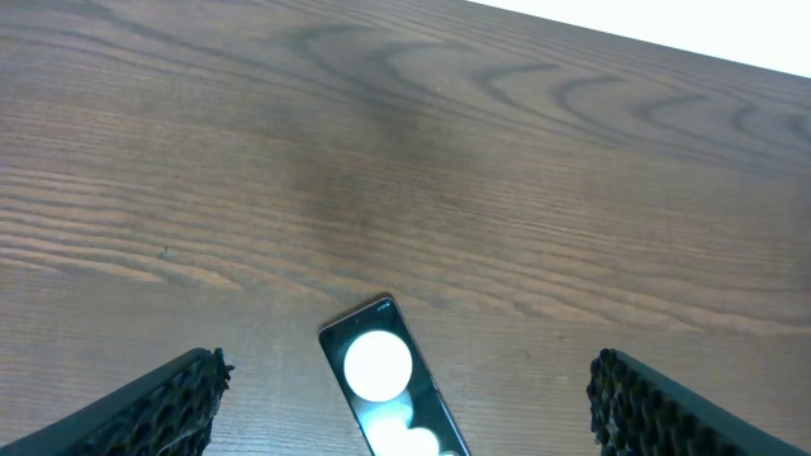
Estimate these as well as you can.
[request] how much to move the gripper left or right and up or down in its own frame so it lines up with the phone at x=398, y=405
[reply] 0.8 cm to the left and 20.5 cm down
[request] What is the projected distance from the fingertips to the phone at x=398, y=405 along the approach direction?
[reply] 16.6 cm
